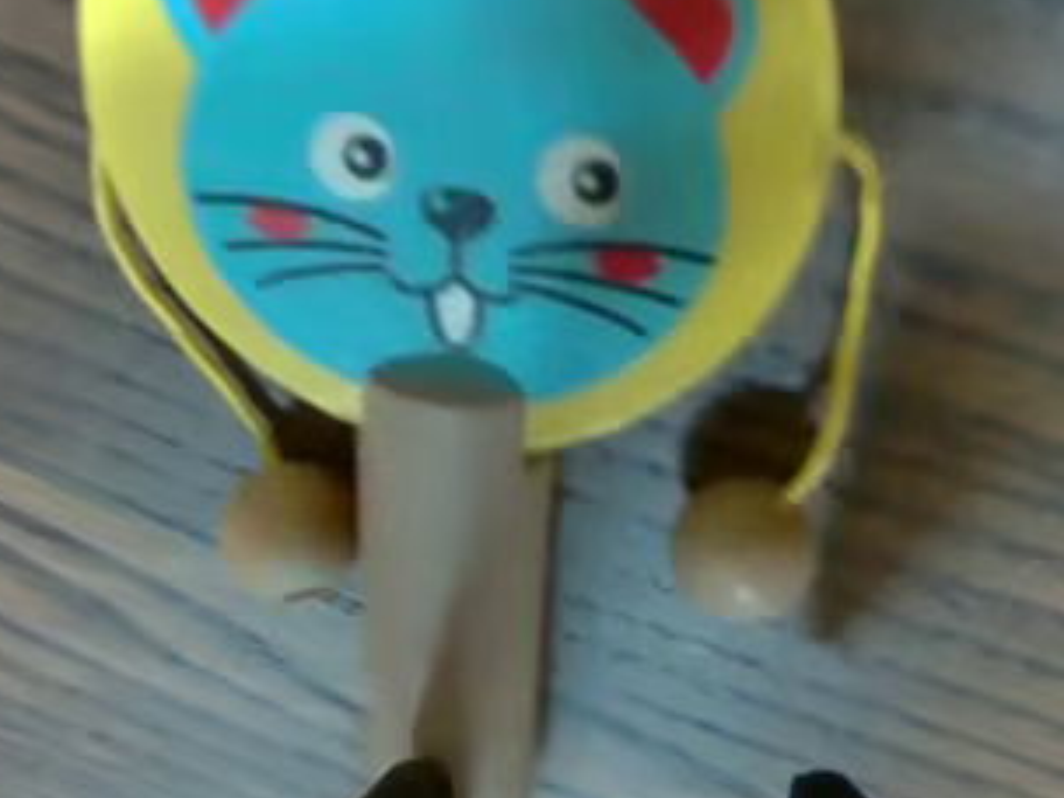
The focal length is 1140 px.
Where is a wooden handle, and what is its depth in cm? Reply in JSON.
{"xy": [453, 481], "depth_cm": 8.8}
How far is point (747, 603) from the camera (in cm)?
9.7
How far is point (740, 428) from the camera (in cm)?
9.8
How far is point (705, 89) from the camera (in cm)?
7.3
